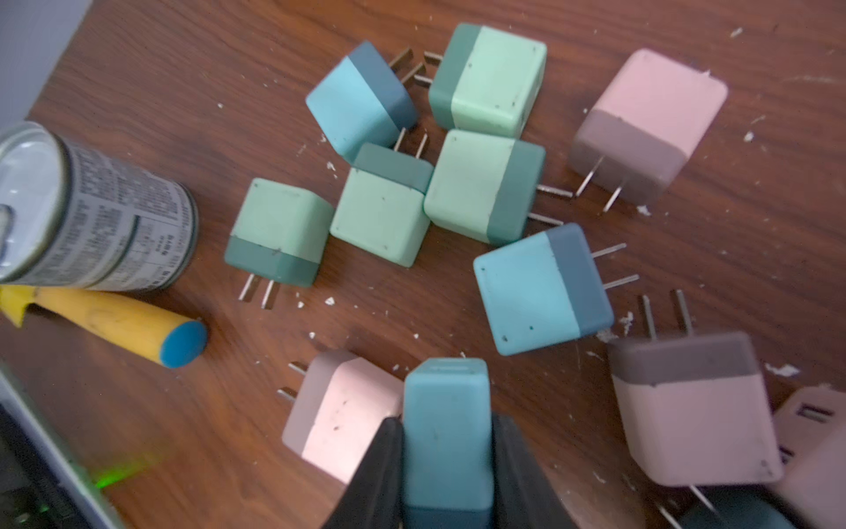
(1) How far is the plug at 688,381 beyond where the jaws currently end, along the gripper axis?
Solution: ~1.5 cm
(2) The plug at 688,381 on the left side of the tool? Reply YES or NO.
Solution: NO
